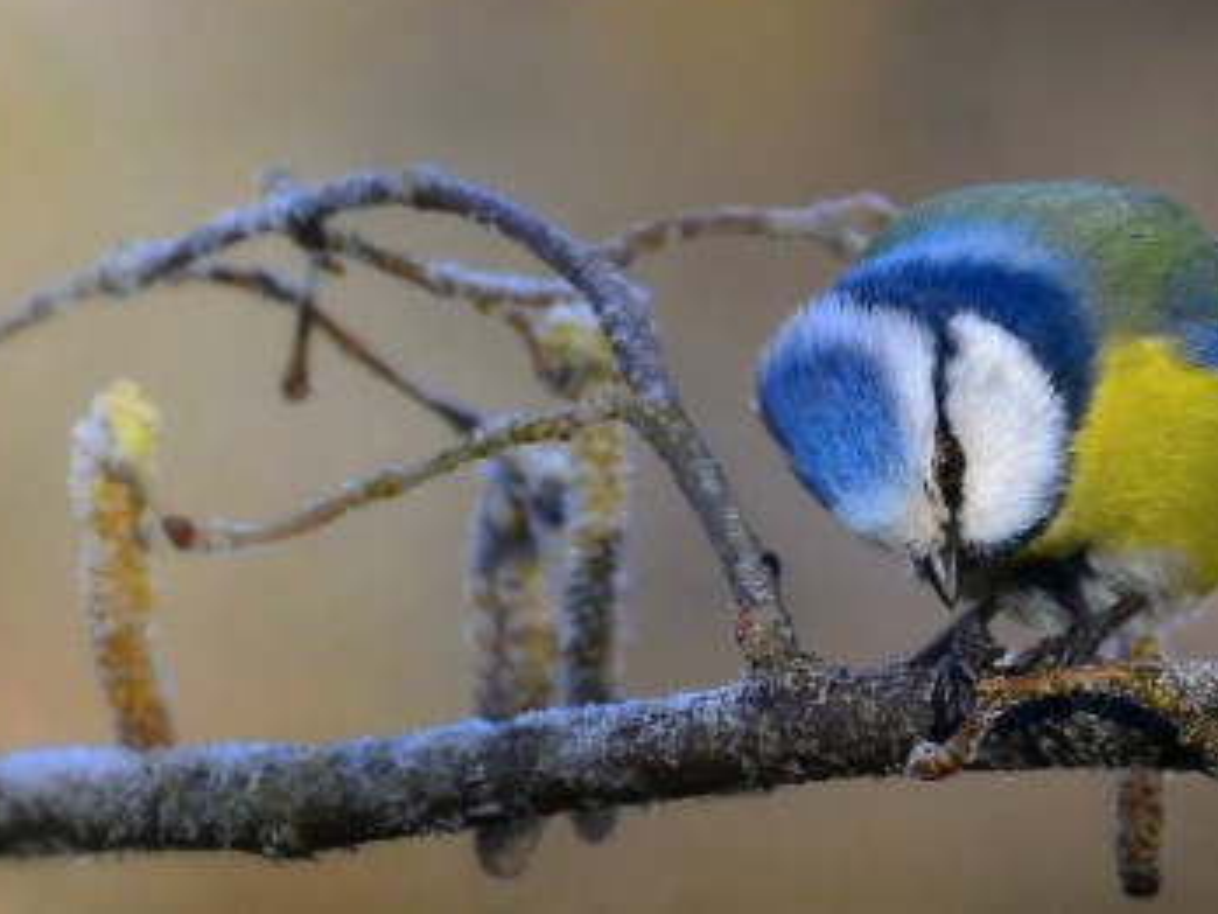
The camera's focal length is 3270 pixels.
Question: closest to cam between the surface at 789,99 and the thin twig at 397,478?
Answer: the thin twig at 397,478

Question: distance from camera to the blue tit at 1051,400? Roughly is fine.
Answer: 16 inches

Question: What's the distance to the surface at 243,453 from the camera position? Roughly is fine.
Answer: 21 inches

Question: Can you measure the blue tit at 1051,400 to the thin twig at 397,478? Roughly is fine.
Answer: 4 inches

